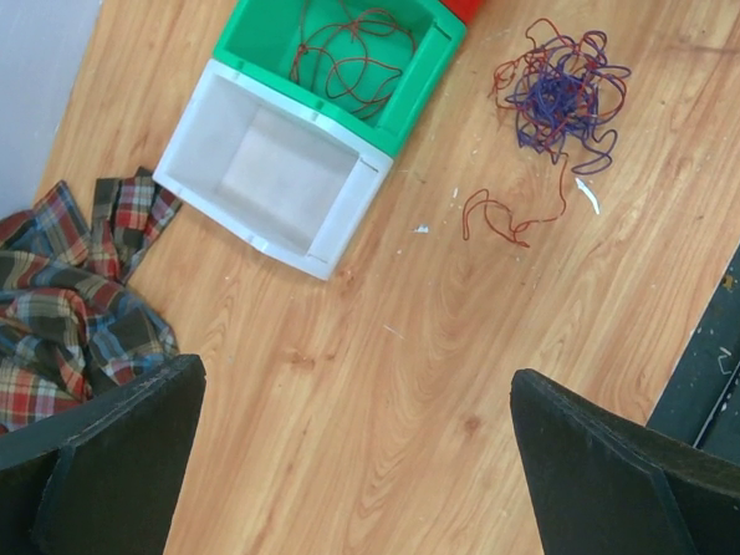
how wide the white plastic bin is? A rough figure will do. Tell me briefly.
I'd estimate 12 cm.
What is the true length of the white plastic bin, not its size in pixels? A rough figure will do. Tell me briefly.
Somewhere around 19 cm.
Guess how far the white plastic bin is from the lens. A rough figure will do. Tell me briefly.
Close to 54 cm.
